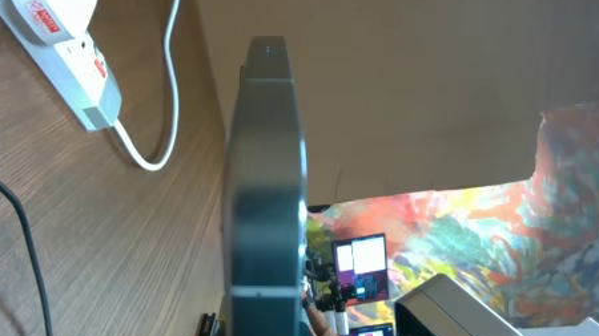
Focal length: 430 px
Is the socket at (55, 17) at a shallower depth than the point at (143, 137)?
yep
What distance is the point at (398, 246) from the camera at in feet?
The point at (398, 246) appears at a camera distance of 8.7 ft.
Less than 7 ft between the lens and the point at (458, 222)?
nope
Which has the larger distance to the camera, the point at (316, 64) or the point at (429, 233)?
Of the point at (316, 64) and the point at (429, 233), the camera is farther from the point at (429, 233).
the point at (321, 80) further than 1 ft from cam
yep
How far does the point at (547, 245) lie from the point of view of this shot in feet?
Looking through the camera, the point at (547, 245) is about 9.3 ft away.
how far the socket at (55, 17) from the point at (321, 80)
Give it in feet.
From the socket at (55, 17) to the point at (321, 80) it is 2.0 ft.
